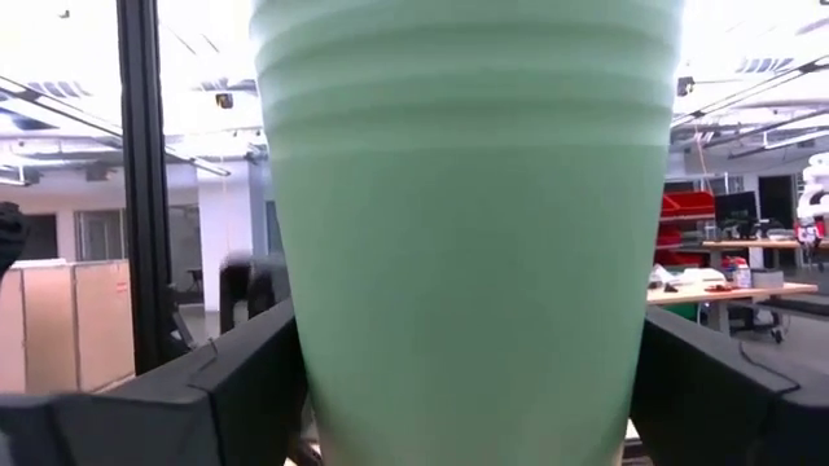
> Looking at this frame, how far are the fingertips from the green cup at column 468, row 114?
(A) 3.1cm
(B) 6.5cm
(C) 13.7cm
(B) 6.5cm
